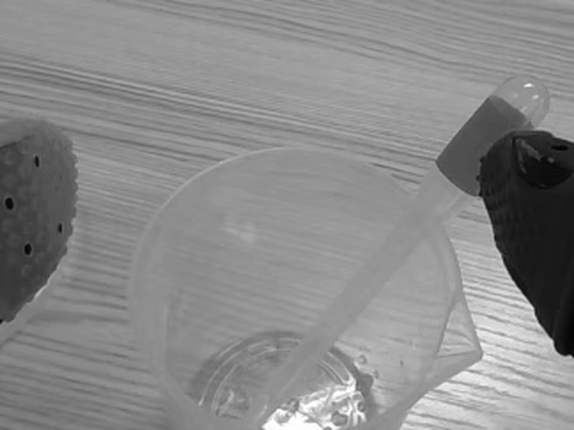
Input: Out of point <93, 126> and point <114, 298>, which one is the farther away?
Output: Point <93, 126> lies farther out.
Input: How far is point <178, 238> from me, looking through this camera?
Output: The depth is 17.9 centimeters.
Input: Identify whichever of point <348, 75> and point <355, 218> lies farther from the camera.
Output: It would be point <348, 75>.
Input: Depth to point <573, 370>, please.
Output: Point <573, 370> sits about 24.9 centimeters away.
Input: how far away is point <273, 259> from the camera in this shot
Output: Depth: 22.2 centimeters.
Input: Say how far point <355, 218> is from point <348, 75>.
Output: Just about 15.1 centimeters.
